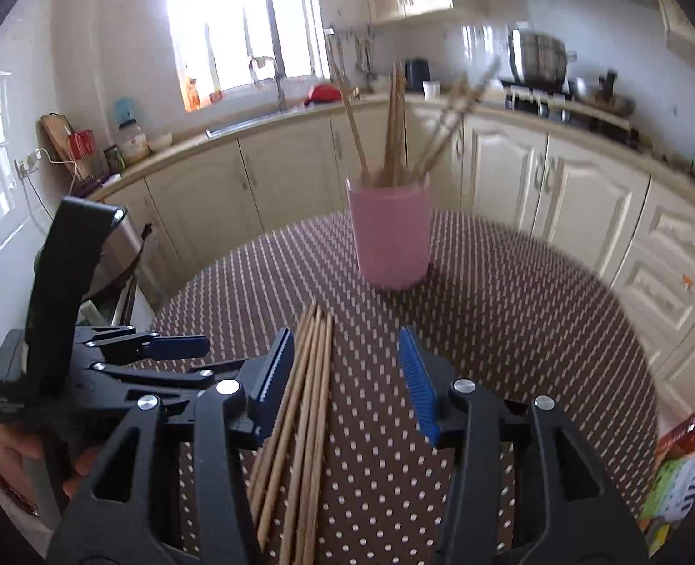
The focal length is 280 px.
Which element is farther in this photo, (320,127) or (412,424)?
(320,127)

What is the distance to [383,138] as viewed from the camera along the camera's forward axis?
4.734 feet

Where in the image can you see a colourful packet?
(676, 472)

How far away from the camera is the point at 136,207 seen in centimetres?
95.3

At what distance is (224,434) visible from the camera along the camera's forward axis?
64 millimetres

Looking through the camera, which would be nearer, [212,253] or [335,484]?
[335,484]

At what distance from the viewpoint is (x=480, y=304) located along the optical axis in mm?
283

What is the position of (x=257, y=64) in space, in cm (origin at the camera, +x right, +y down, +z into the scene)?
(-53.7, -128.5, 123.8)

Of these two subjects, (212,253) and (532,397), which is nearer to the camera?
(532,397)

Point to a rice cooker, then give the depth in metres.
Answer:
(118, 251), 0.567 metres

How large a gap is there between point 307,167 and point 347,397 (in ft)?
4.251

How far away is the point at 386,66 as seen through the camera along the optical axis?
170.0cm

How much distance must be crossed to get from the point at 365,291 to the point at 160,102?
5.699 feet

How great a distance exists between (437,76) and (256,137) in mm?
1435

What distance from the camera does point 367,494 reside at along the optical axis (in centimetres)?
16.3

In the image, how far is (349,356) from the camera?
0.859ft

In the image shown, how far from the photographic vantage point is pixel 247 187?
3.988 ft

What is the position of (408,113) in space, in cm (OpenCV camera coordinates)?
(34.6, -93.3, 134.1)

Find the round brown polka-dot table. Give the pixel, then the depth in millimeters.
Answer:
(527, 323), 250 millimeters

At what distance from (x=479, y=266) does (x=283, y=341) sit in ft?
0.935

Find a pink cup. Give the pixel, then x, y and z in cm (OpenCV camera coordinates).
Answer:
(390, 233), at (4.2, -4.8, 27.0)
